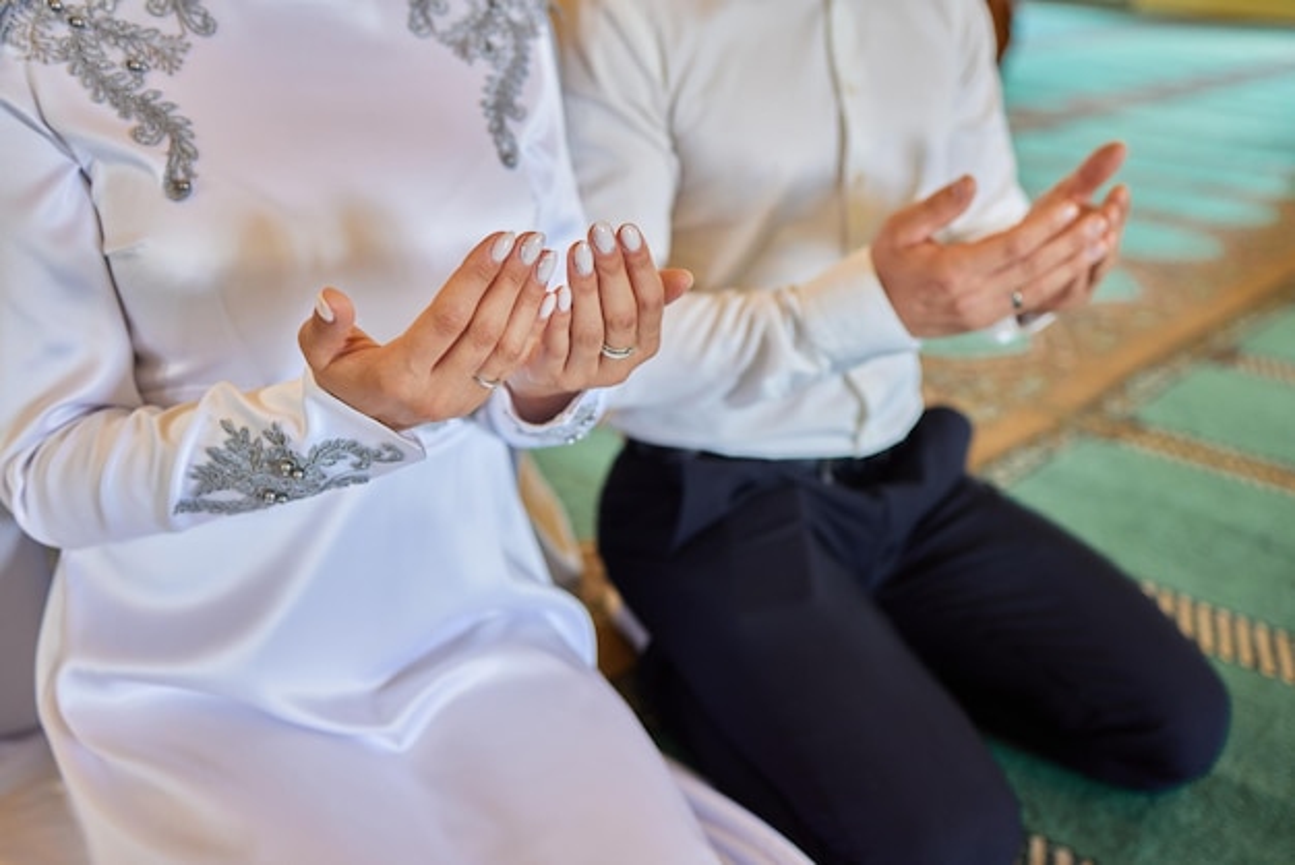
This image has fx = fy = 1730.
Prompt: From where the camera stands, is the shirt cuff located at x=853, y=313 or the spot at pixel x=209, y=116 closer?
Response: the spot at pixel x=209, y=116

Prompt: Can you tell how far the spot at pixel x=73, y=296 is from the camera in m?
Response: around 0.920 meters

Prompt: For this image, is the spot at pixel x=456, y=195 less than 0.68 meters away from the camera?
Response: no

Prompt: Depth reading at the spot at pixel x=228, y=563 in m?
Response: around 0.980 meters

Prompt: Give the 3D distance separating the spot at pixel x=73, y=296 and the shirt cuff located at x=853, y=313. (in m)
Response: around 0.471 meters

